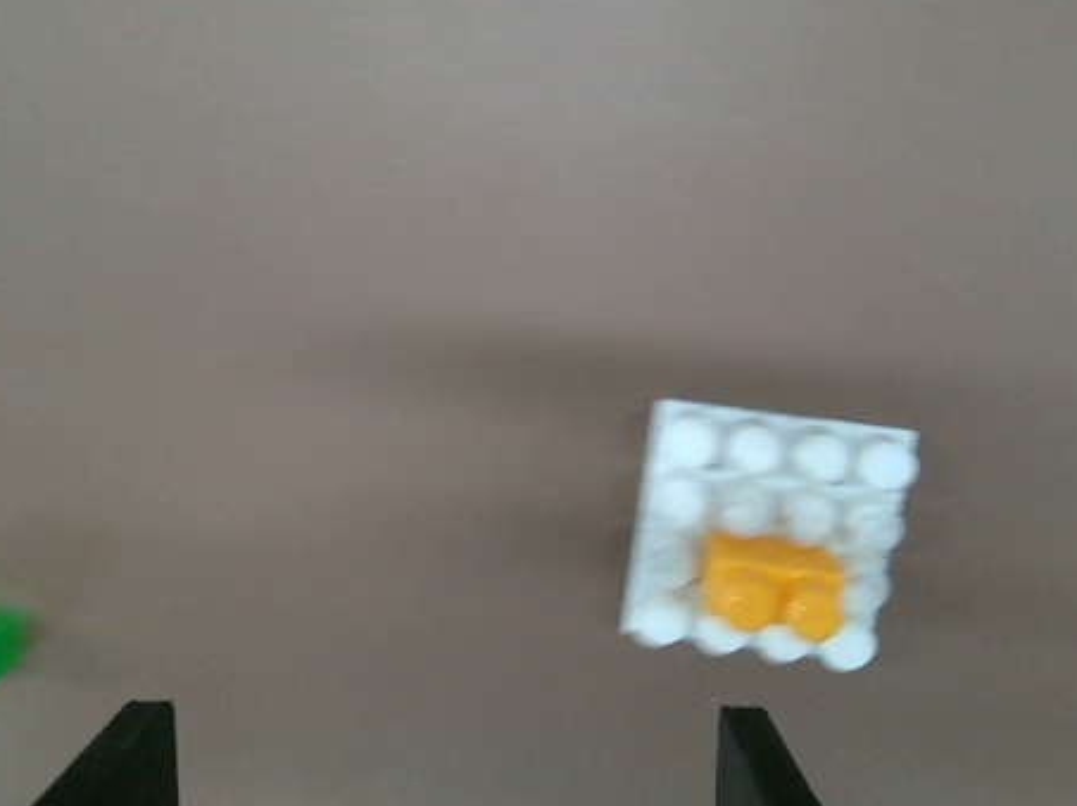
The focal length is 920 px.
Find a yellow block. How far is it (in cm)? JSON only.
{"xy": [764, 581], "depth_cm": 43.2}
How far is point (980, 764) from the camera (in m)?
0.498
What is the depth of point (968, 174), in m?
0.428
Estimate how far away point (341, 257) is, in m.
0.460
